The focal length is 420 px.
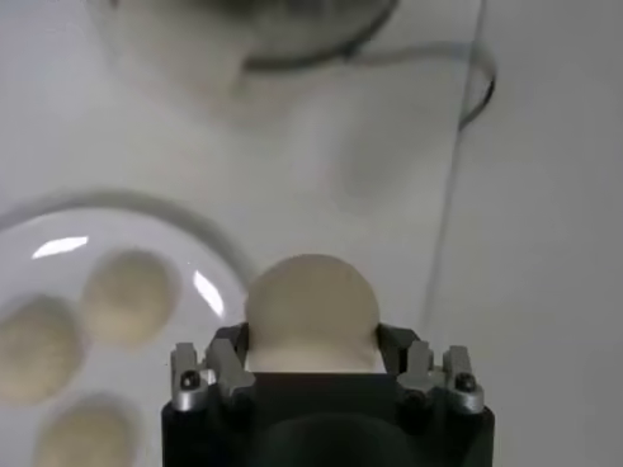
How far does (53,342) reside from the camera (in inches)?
15.62

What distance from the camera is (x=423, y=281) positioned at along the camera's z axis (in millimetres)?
554

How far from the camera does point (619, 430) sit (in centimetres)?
47.3

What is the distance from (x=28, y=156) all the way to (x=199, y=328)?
248 mm

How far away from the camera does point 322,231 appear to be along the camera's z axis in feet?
1.693

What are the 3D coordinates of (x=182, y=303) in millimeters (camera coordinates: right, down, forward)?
(-140, 76, 442)

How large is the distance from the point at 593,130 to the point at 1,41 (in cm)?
67.2

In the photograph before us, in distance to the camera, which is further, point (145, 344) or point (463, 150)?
point (463, 150)

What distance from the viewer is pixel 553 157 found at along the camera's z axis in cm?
50.8

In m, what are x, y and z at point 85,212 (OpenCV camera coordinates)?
(-0.235, -0.022, 0.420)

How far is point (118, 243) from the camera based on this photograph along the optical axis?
0.425 meters

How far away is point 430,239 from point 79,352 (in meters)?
0.440

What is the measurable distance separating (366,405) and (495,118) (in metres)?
0.483

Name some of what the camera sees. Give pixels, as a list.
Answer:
- bun (312, 314)

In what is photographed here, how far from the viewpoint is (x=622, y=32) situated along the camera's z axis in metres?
0.527

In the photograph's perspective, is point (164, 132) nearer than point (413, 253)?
Yes

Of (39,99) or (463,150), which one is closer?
(39,99)

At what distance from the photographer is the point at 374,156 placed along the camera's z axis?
55.1cm
